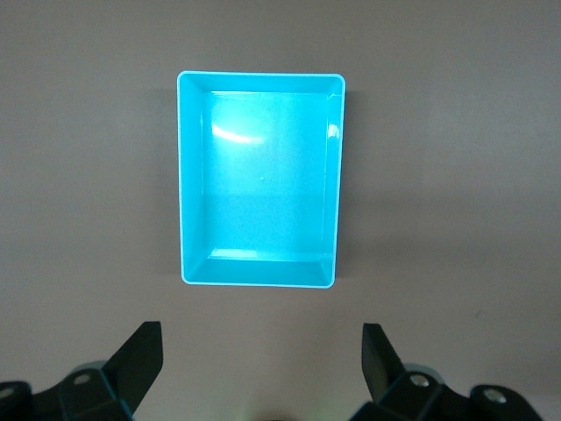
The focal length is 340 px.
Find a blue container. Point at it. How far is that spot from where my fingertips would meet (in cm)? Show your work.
Where the fingertips would meet: pixel (261, 342), depth ≈ 16.4 cm
Blue container: pixel (259, 133), depth ≈ 59.6 cm
Ahead = object depth − fingertip depth = 59.6 − 16.4 = 43.2 cm
Right of the fingertips ≈ -3.1 cm
Down from the fingertips ≈ -20.3 cm
Total distance = √(ahead² + right² + down²) = √(43.2² + (-3.1)² + (-20.3)²) = 47.8 cm
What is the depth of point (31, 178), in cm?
61.1
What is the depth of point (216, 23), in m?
0.566
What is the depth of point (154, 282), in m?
0.643
